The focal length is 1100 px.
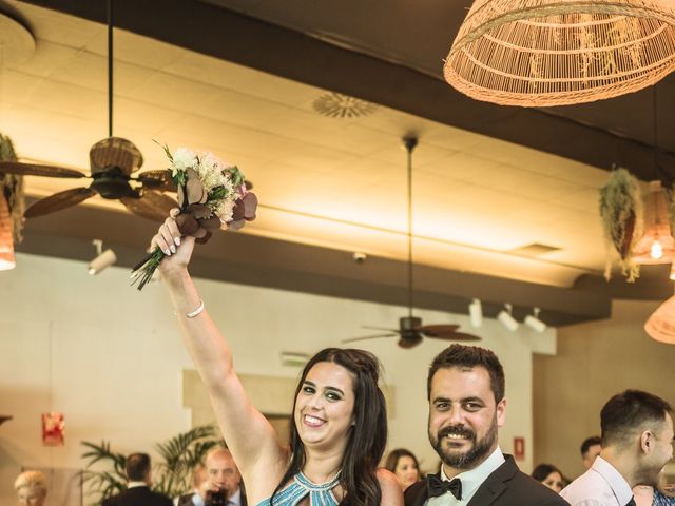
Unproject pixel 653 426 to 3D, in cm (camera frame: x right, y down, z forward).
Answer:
(96, 53, 332)

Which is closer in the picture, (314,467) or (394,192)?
(314,467)

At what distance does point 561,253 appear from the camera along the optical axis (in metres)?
12.3

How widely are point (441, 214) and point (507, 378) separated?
13.3ft

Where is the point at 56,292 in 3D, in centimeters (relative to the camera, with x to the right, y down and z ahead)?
(-275, 39, 1072)

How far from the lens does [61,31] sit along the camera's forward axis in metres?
6.27

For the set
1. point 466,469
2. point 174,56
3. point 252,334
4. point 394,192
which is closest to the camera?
point 466,469

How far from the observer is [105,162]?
5.68 metres

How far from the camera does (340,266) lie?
37.1 feet

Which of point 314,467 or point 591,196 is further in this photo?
point 591,196

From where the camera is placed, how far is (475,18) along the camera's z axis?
2723mm

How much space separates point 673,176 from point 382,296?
4.97 meters

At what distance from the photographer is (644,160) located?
307 inches

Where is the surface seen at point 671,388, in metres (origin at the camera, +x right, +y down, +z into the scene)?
(4.33, 1.76, 14.22)

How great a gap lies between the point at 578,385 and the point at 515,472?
12918 millimetres

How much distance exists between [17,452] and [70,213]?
2495mm

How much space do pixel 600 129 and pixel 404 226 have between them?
387 centimetres

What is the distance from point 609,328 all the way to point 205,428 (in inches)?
258

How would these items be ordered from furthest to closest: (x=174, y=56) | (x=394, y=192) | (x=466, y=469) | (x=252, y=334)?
(x=252, y=334) → (x=394, y=192) → (x=174, y=56) → (x=466, y=469)

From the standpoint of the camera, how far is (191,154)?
2.47m

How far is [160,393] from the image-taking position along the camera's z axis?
1123 cm

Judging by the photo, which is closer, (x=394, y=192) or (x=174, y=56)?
(x=174, y=56)

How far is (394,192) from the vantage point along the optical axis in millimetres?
9844
